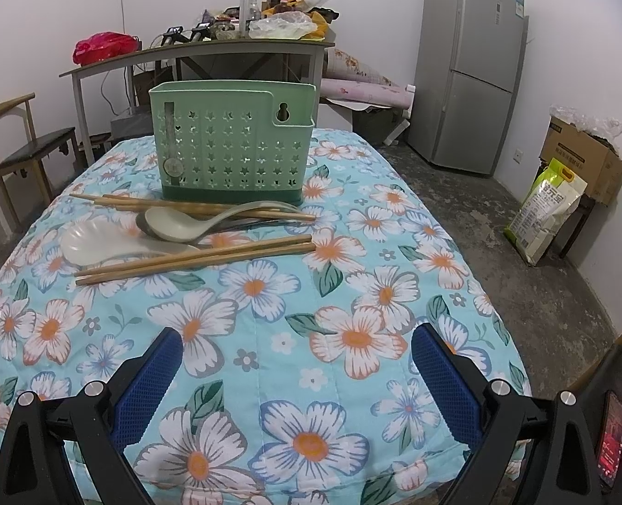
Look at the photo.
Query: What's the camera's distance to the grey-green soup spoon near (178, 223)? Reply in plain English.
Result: Approximately 26.8 centimetres.
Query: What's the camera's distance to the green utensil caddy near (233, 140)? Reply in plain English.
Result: Approximately 27.1 centimetres.
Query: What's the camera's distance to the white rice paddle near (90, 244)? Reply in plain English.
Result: Approximately 23.6 centimetres.
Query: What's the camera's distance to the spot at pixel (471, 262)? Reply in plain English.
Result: Approximately 110.9 centimetres.
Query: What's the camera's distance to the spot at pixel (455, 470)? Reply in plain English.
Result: Approximately 12.2 centimetres.
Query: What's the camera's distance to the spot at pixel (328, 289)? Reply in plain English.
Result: Approximately 23.9 centimetres.
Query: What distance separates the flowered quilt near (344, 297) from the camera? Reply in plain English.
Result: Approximately 23.3 centimetres.
